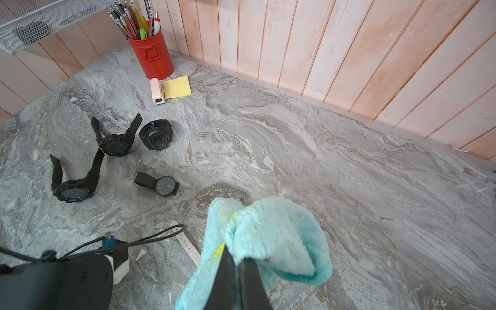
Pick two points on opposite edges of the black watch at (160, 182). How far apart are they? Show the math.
Real span: about 8.6 cm
Opposite edges: (138, 172), (177, 191)
Span in pixels = sqrt((177 - 138)^2 + (191 - 172)^2) = 43 px
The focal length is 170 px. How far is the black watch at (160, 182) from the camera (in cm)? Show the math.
Depth = focal length * real span / span in pixels = 170 * 8.6 / 43 = 34.0 cm
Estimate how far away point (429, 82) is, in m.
0.359
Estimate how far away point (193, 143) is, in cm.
42.6
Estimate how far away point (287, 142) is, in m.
0.418
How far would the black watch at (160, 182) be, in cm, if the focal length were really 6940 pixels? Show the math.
Depth = focal length * real span / span in pixels = 6940 * 8.6 / 43 = 1388.0 cm
